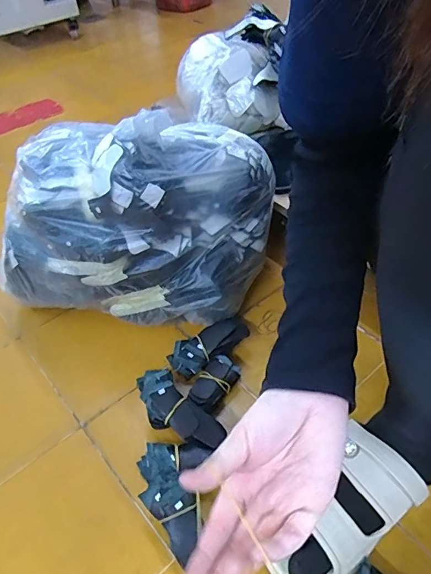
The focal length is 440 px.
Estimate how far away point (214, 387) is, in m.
0.577
